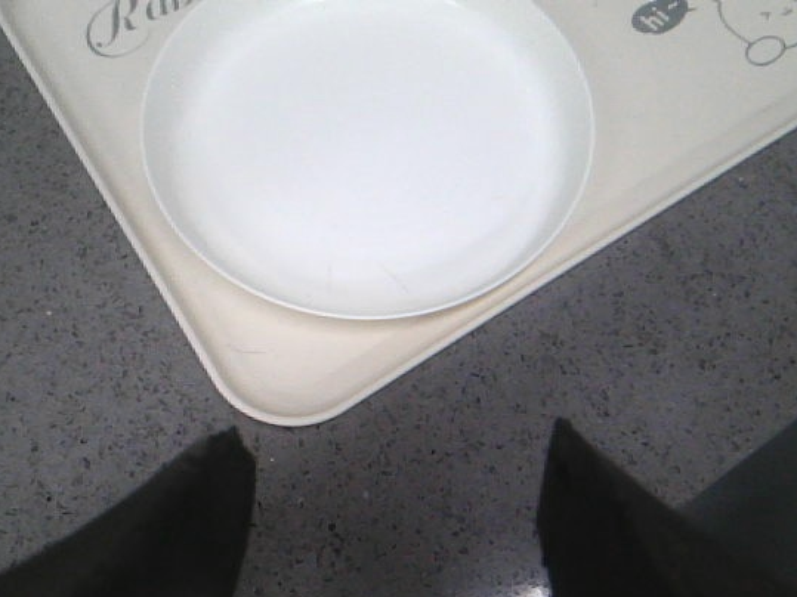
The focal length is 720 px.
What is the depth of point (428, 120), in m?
0.320
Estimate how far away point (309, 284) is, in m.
0.289
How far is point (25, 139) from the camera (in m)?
0.316
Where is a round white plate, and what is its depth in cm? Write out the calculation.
Position in the image: (364, 158)
Endpoints: (145, 159), (589, 159)
Apparent size = 589 - 145 = 444 px
Actual size: about 18.0 cm
Distance from the camera = focal length * actual size / apparent size = 720 * 18.0 / 444 = 29.2 cm
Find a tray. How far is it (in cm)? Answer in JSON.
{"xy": [697, 82], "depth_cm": 33.2}
